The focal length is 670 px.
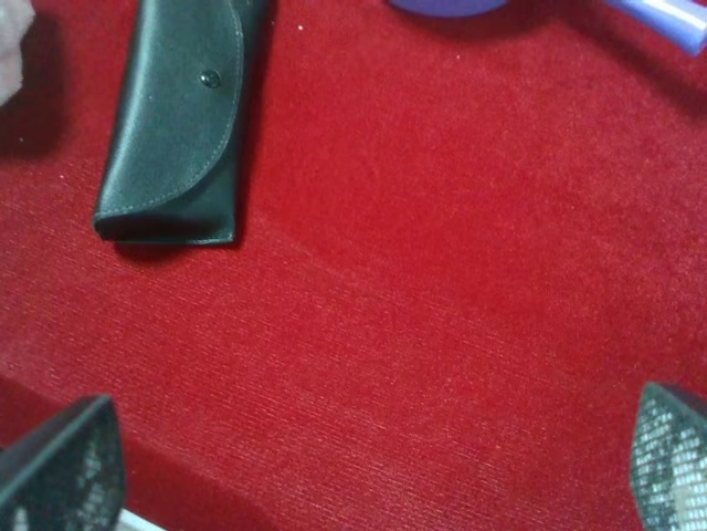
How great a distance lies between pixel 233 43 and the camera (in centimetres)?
37.2

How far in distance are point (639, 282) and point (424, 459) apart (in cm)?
15.5

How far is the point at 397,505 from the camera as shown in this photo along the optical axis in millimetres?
349

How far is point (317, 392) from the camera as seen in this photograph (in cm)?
36.0

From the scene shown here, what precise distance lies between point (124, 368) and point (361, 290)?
5.24 inches

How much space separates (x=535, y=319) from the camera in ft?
1.221

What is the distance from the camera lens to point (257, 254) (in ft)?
1.228

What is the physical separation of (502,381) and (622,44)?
0.217 meters

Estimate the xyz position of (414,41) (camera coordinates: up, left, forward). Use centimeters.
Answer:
(13.5, -3.5, 40.5)

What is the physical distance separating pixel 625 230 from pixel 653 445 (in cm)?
30.1

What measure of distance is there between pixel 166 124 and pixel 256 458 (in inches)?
7.07

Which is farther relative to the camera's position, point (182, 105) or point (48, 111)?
point (48, 111)

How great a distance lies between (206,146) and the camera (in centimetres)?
35.7

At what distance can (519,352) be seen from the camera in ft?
1.208

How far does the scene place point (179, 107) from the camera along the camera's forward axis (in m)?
0.355

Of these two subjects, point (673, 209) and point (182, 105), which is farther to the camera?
point (673, 209)

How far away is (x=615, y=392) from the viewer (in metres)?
0.365

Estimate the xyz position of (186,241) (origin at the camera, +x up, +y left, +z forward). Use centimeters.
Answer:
(1.4, 9.3, 37.0)

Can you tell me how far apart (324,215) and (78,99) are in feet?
0.513

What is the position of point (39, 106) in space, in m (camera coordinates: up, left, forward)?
(0.092, 0.181, 0.388)
